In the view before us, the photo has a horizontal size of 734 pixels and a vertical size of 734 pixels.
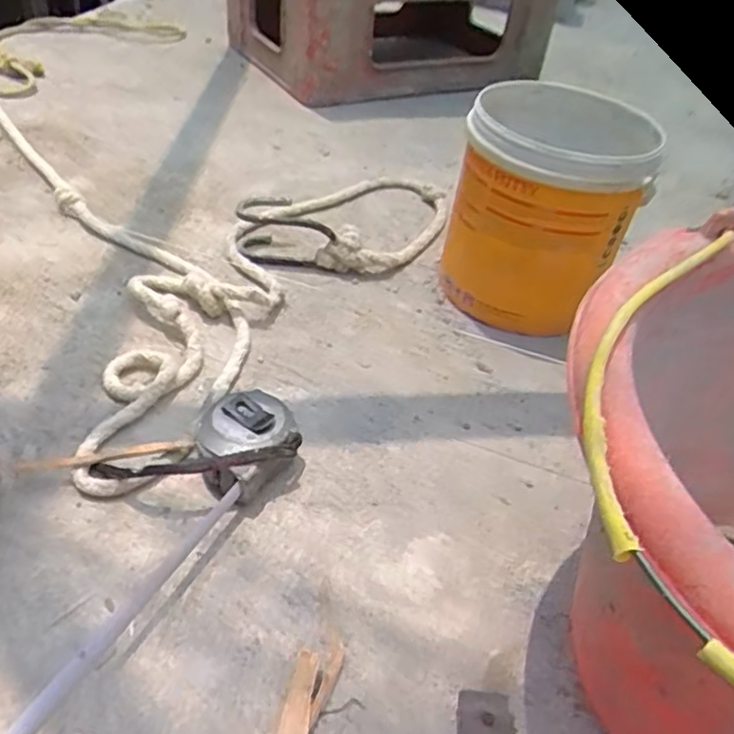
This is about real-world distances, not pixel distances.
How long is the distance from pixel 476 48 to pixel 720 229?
91.7 cm

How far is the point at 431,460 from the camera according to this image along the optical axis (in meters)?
0.458

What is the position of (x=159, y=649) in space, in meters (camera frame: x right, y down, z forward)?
(-0.108, 0.146, 0.342)

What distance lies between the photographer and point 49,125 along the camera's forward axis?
81.2 cm

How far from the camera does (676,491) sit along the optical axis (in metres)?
0.199

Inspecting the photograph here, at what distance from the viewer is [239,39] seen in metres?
1.078

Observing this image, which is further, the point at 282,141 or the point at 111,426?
the point at 282,141

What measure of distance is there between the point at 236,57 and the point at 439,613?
985mm

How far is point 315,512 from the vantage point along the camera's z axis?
0.415 m

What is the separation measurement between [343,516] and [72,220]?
0.416m

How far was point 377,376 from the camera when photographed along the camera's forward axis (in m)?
0.514

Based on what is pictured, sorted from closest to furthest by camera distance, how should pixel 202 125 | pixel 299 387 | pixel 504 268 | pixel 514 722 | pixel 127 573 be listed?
pixel 514 722 → pixel 127 573 → pixel 299 387 → pixel 504 268 → pixel 202 125

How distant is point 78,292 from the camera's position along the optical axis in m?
0.552

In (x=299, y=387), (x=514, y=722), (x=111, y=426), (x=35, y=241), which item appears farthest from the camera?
(x=35, y=241)

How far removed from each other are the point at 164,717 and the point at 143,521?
0.117 metres

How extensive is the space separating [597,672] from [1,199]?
65.9 centimetres

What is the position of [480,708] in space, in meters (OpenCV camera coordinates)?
(0.056, 0.168, 0.324)

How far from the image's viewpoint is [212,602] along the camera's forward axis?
0.365 metres

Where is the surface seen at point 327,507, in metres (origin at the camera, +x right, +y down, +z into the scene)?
(-0.025, 0.089, 0.420)

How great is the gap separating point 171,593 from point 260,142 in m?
0.626

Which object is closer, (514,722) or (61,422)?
(514,722)

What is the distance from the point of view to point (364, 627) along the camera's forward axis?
1.193 ft

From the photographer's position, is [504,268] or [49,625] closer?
[49,625]
